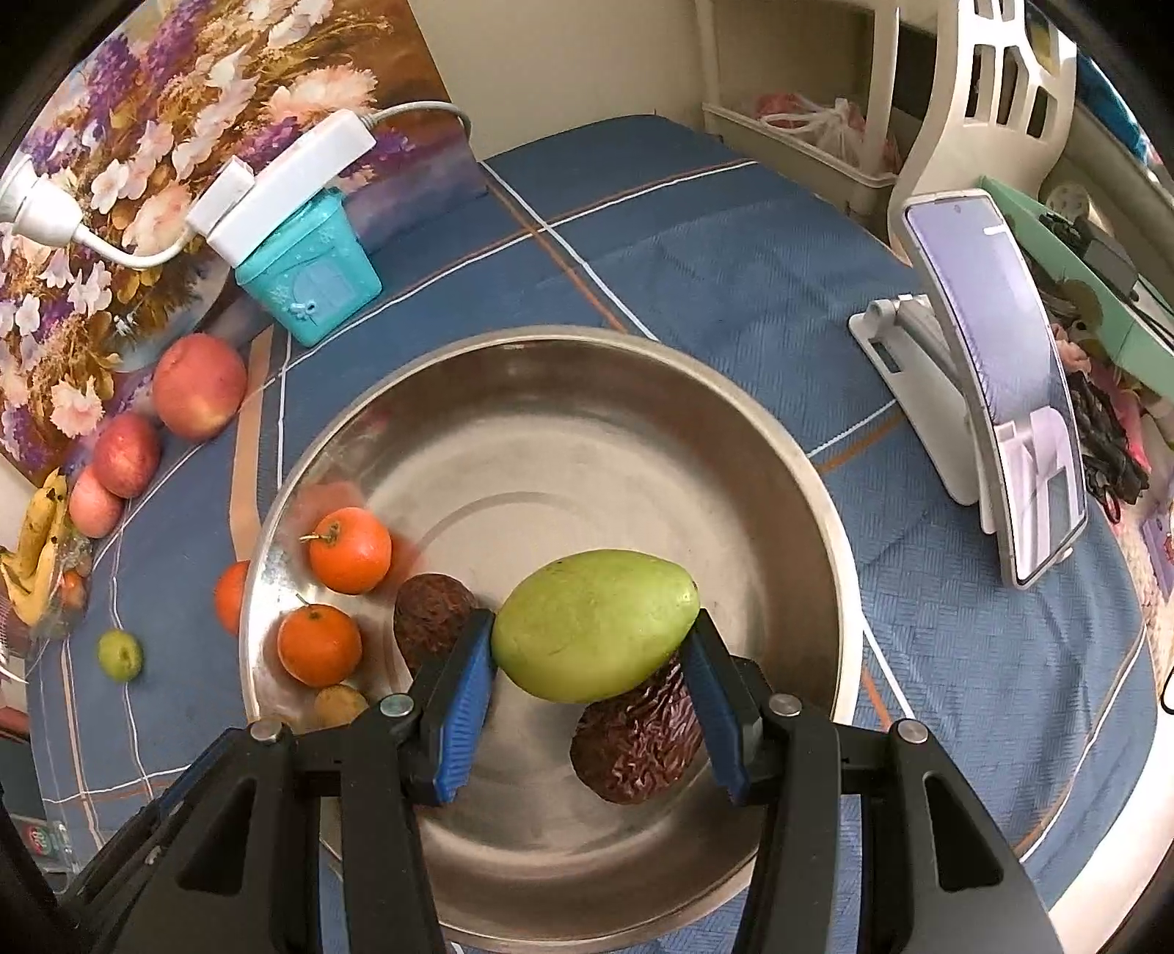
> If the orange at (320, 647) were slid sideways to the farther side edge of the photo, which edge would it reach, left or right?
right
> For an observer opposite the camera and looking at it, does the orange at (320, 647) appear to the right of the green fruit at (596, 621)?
yes
